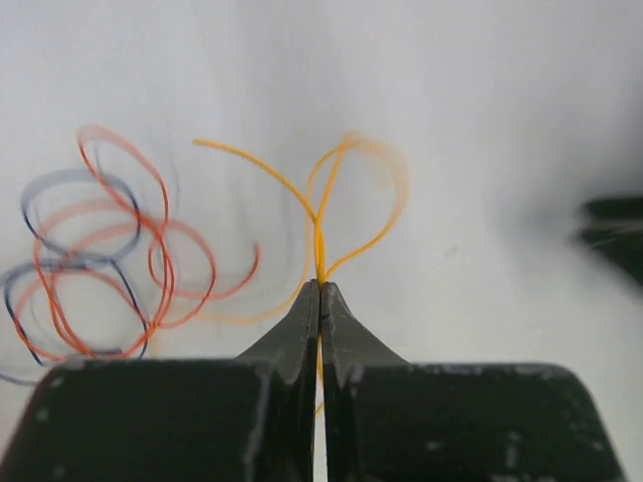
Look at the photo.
Prompt: Find the depth of the spot at pixel (71, 208).
Response: 270 mm

Prompt: Report the depth value at the spot at pixel (341, 313).
Response: 109 mm

Prompt: The spot at pixel (19, 66): more than 100 mm from the lens or not? Yes or no?
Response: yes

Prompt: How far off is the spot at pixel (441, 340) from whoever took this picture?
Response: 277 mm

Prompt: In the actual world, the spot at pixel (71, 208) is how far from the spot at pixel (341, 313)?
Response: 246 mm

Prompt: Depth estimate for the spot at pixel (393, 177), please.
Response: 272 mm

